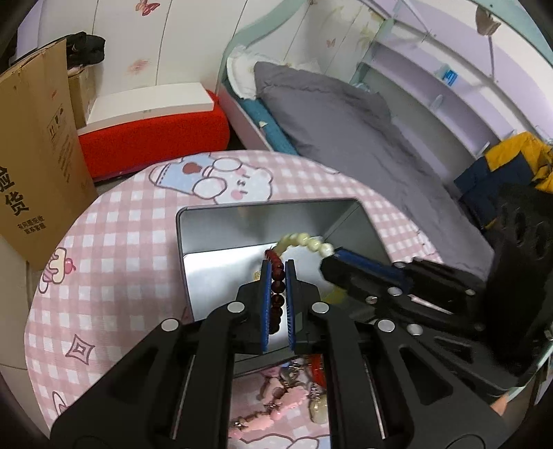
Prompt: What's the distance to the red stool @ column 152, row 138 from the camera position?
Response: That's 0.817 m.

Prompt: Which is at less depth: the open silver tin @ column 221, row 221 or the bed @ column 346, row 121?
Response: The open silver tin is the nearer one.

Prompt: From the camera's point of view, is the pink checked tablecloth @ column 104, row 242 more than 0.09 m away? Reply YES or NO.
Response: YES

Prompt: Is the cream beads @ column 304, row 240 in excess of 0.08 m from the lens? Reply YES or NO.
Response: YES

Prompt: Depth to pixel column 134, row 181, please.
Response: About 0.183 m.

Prompt: From the camera's point of view, which is nearer: pixel column 408, row 136 or pixel column 308, row 181?
Response: pixel column 308, row 181

Prompt: Looking at this photo, what's the depth of pixel column 210, row 87?
Response: I'd say 1.104 m.

